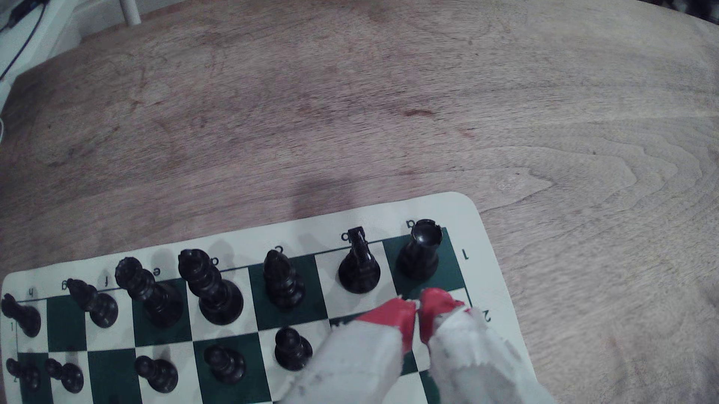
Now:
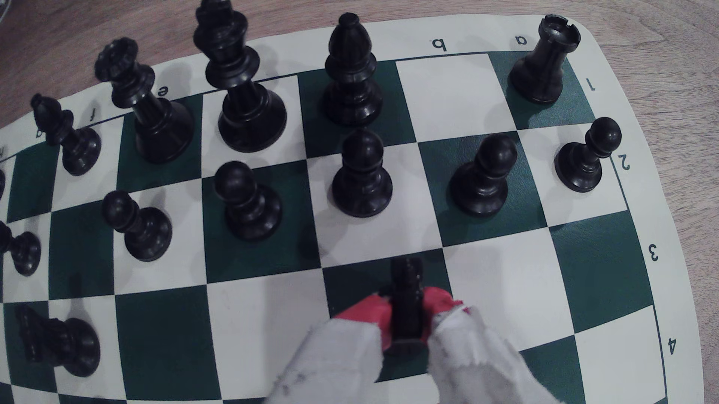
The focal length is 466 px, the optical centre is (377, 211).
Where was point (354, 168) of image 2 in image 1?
[283, 351]
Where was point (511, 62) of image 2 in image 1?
[399, 248]
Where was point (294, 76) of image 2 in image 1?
[246, 268]
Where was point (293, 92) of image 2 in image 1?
[246, 281]
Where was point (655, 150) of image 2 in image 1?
[519, 300]
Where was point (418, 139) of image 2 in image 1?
[329, 316]
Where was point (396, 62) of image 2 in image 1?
[314, 255]
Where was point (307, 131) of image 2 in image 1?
[257, 311]
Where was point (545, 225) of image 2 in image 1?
[416, 370]
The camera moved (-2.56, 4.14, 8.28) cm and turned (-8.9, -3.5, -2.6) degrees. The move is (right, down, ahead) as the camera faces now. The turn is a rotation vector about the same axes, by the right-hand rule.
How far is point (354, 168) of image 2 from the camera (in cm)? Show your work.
Match in image 1: (283, 351)
Lens distortion: too large to triangulate
Depth by eye: about 12.7 cm
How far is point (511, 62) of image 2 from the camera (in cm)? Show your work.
Match in image 1: (399, 248)
Lens distortion: too large to triangulate
Depth by eye: about 17.2 cm
